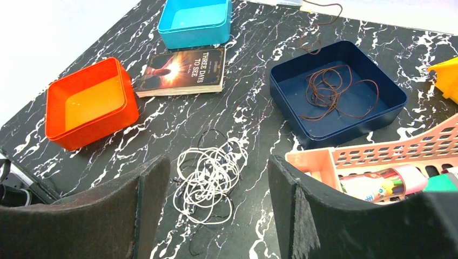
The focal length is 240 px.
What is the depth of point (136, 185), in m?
0.10
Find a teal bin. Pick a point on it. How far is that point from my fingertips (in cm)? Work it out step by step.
Where the fingertips would meet: at (217, 159), depth ~ 14.9 cm
Teal bin: at (207, 29), depth ~ 59.3 cm
Ahead = object depth - fingertip depth = 59.3 - 14.9 = 44.4 cm
Right of the fingertips ~ -4.8 cm
Down from the fingertips ~ -27.7 cm
Straight-line distance = sqrt(ahead**2 + right**2 + down**2) = sqrt(44.4**2 + (-4.8)**2 + (-27.7)**2) = 52.6 cm
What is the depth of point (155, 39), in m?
0.69
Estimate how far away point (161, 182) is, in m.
0.13
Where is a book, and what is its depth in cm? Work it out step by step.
Location: (185, 72)
Edge pixels: (141, 75), (224, 69)
Size in pixels = sqrt((224 - 141)**2 + (75 - 69)**2) = 83 px
Actual size ~ 21.5 cm
Distance from the camera = focal length * actual size / size in pixels = 240 * 21.5 / 83 = 62.2 cm
